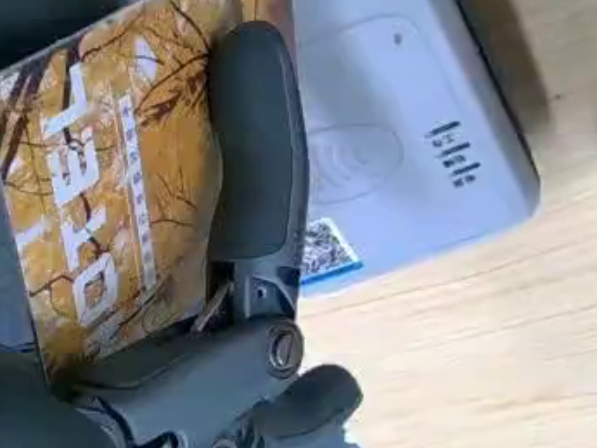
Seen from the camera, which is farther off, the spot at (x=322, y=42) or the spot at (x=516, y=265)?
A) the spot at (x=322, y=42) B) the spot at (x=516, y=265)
B) the spot at (x=516, y=265)
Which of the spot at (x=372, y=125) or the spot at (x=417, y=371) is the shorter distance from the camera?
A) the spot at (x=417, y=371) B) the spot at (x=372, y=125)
B) the spot at (x=372, y=125)
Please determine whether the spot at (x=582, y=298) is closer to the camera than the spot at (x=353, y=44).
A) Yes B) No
B) No
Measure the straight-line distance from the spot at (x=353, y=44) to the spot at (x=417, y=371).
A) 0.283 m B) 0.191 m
B) 0.191 m
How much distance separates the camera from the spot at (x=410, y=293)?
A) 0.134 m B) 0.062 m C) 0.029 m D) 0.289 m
D) 0.289 m
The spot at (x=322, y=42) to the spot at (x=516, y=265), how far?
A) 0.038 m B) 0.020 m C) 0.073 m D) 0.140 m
D) 0.140 m
